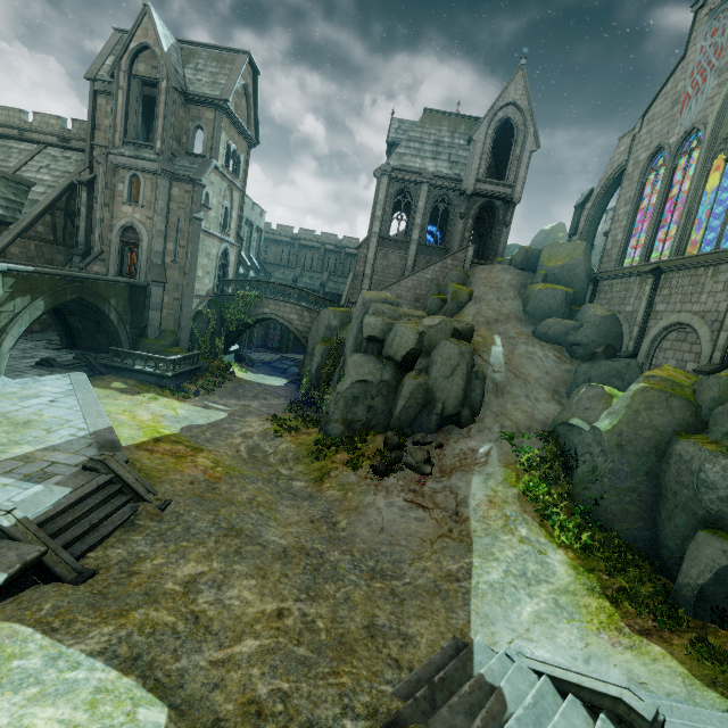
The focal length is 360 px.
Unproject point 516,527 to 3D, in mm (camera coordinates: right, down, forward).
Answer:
(4968, 5301, 11820)

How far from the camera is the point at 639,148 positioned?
22.2 metres

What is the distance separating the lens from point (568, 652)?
8.04 metres

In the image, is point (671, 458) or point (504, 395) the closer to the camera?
point (671, 458)

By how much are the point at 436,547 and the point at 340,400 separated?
30.8ft

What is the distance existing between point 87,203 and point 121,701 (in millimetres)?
30903

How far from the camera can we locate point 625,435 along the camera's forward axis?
12203 mm

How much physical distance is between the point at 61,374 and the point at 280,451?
11.7 meters

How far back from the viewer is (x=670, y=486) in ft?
34.8

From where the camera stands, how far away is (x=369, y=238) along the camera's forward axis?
30.4 m

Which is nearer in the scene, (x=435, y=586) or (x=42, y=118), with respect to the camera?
(x=435, y=586)

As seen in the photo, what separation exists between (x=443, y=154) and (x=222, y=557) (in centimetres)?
3233

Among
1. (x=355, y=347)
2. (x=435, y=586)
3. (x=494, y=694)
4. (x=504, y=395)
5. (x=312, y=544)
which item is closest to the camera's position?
(x=494, y=694)

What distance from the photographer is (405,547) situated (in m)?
11.4

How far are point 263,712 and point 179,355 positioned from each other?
2059cm

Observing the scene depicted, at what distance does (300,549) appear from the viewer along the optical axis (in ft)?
33.4

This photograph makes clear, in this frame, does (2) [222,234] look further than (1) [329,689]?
Yes

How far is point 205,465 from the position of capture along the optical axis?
45.1 ft

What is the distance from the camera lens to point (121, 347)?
75.3 ft

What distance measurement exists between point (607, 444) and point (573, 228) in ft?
71.2

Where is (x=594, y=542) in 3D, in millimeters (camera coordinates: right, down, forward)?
(7154, 5529, 11305)

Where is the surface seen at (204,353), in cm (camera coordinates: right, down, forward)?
(-1194, -81, 2719)

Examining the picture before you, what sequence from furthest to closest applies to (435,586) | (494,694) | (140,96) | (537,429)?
1. (140,96)
2. (537,429)
3. (435,586)
4. (494,694)
